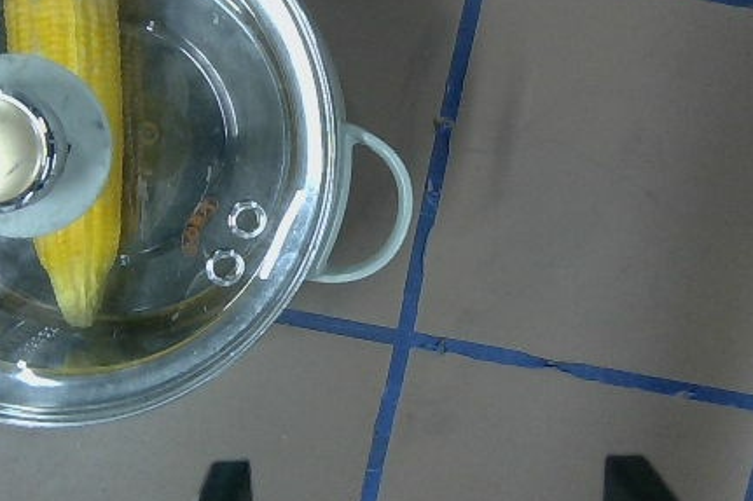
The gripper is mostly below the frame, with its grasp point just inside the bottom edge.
Describe the move, relative to the hand, that would put the fingertips at the lid. Give it in centimeters.
12.3 to the left, 7.5 up, 15.1 forward
What is the projected distance from the fingertips to the corn along the approach direction in centimeters?
22.2
Is the corn rightward of where the gripper currently is?
No
how far up or down should you move the gripper, in its own frame, to line up on the corn in centimeters?
12.8 up
